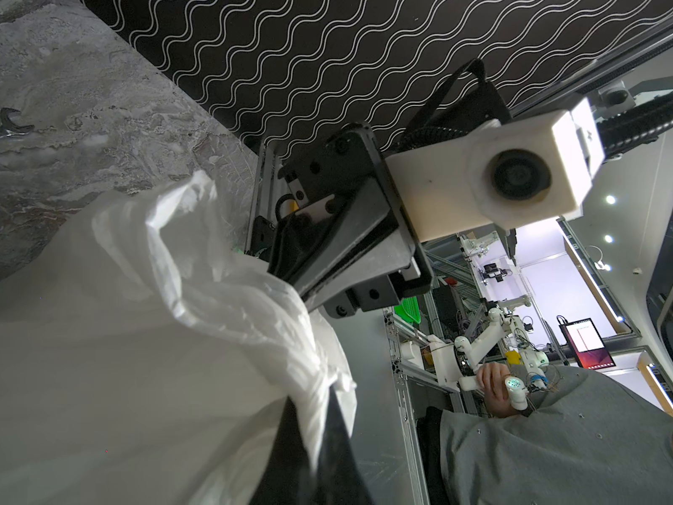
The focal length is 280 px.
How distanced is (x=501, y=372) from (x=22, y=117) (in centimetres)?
117.1

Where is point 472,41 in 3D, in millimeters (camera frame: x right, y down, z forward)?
(235, -345, 493)

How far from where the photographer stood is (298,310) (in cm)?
9.9

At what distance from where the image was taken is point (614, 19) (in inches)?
19.25

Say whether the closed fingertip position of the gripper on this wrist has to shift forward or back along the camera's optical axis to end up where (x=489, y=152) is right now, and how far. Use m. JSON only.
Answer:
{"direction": "forward", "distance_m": 0.020}

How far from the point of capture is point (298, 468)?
63 millimetres

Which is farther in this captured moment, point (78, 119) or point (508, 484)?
point (508, 484)

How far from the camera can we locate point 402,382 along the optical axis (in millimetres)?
781

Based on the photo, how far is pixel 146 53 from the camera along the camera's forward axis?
47.5 centimetres

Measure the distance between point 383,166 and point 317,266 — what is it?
6.6 cm

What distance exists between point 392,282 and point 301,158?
0.090m

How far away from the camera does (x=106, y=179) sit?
32.1 cm

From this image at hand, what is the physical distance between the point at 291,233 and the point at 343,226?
0.037m

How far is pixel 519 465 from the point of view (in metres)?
0.860

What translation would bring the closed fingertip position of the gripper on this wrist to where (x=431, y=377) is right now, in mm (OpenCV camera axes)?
(298, 313, 829)

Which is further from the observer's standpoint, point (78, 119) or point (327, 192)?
point (78, 119)

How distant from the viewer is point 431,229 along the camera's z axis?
0.494 ft

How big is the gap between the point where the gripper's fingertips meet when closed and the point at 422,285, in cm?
10.2

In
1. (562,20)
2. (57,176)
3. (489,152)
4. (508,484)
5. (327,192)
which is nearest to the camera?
(489,152)

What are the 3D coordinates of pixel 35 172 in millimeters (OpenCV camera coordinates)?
(-313, -77, 265)

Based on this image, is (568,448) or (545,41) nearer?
(545,41)

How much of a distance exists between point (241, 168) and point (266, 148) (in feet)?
0.399

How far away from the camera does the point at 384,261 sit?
0.460 ft

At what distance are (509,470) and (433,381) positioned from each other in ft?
0.893

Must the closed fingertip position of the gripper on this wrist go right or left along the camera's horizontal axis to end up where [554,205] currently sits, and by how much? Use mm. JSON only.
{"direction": "right", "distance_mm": 88}

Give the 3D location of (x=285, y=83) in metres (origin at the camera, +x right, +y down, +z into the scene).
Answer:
(-0.100, -0.309, 0.529)

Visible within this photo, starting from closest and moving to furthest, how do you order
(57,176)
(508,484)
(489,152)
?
(489,152) < (57,176) < (508,484)
